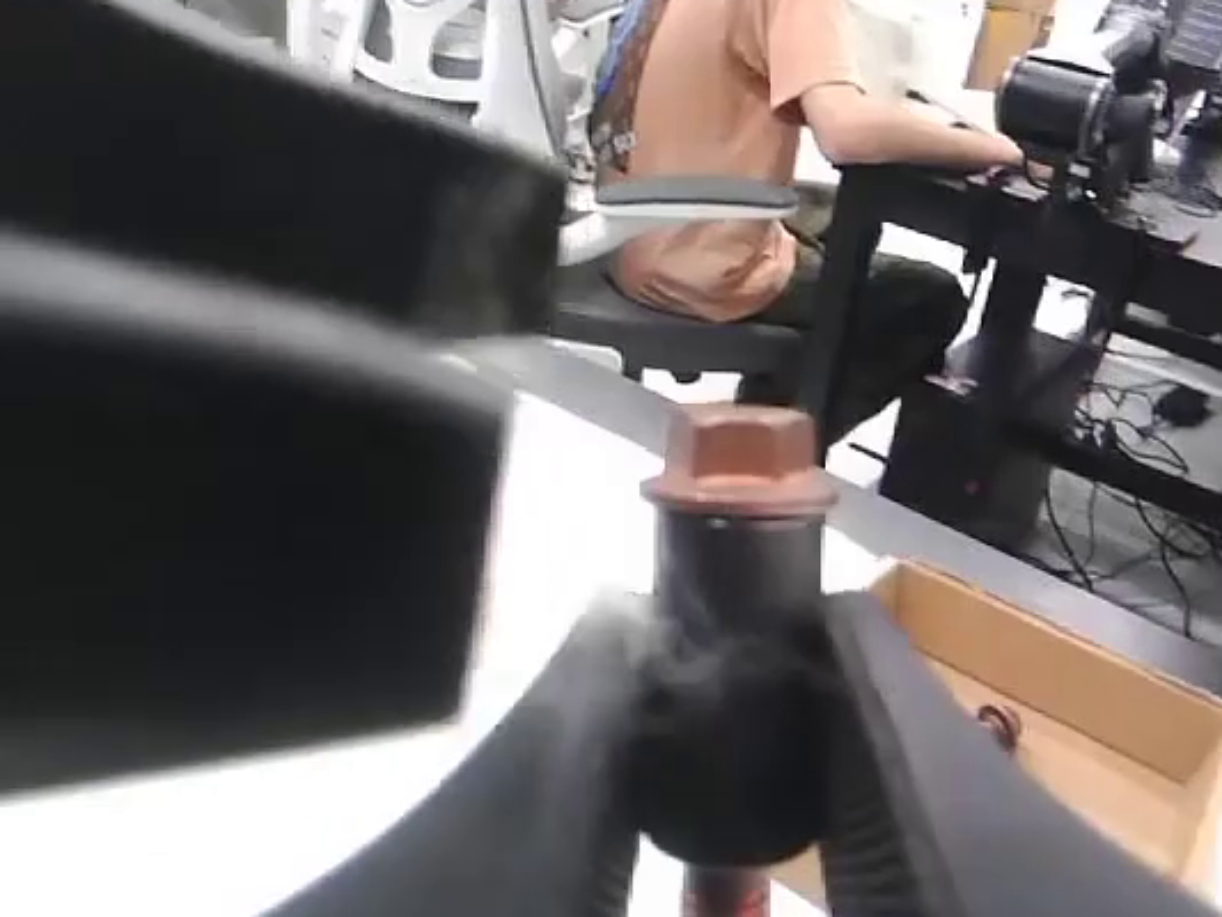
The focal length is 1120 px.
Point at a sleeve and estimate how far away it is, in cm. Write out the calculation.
Pixel: (803, 21)
Edge pixels: (754, 19), (846, 2)
Size in the image = √((846 - 754)² + (19 - 2)²) = 94 px
True size ≈ 12.4 cm
Distance from the camera = focal length · true size / size in the image = 1120 · 12.4 / 94 = 147.7 cm
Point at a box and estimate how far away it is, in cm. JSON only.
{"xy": [1138, 750], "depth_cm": 46.2}
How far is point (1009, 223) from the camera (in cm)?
130.8
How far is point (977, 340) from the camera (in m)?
1.891
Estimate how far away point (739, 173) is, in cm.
154.2
